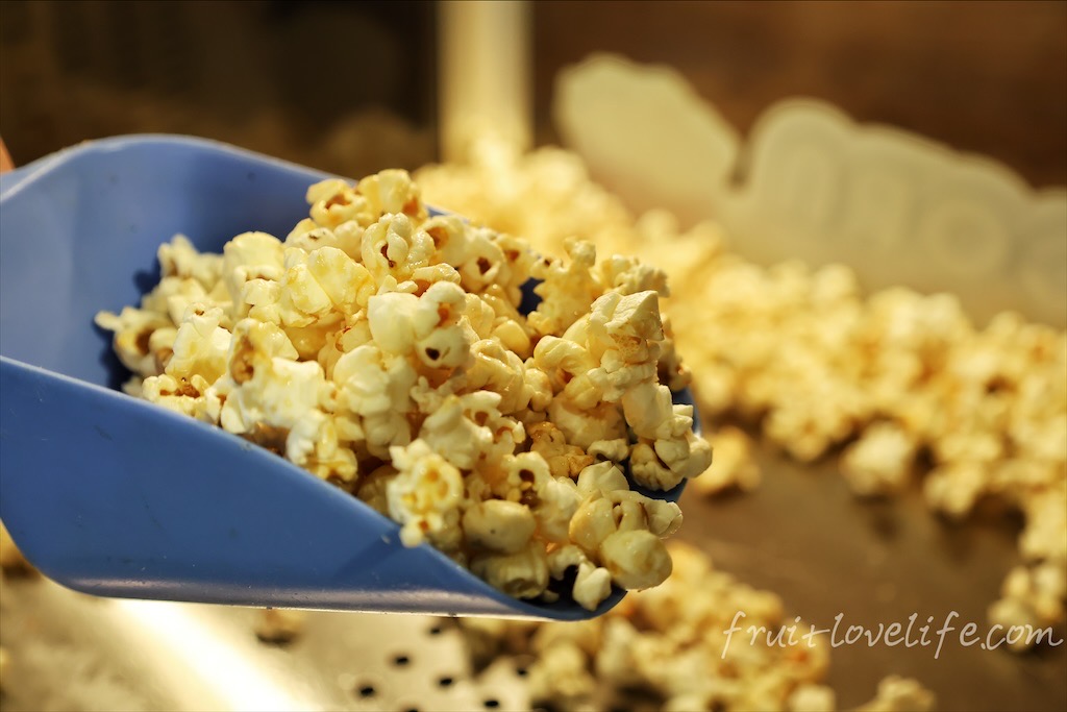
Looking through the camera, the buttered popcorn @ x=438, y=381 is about 16.1 in away.
